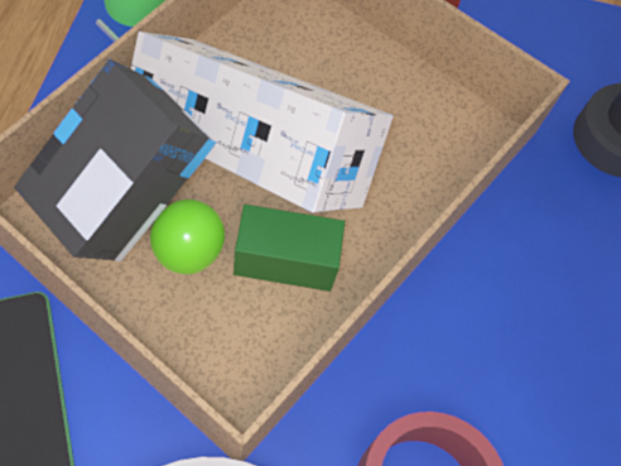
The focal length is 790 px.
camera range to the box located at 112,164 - 0.548 m
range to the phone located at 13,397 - 0.573 m
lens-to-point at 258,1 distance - 0.777 m
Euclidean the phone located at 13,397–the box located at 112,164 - 0.193 m
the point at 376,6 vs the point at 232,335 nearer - the point at 232,335
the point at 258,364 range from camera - 0.613 m
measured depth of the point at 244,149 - 0.579 m
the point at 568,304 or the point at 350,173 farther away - the point at 568,304
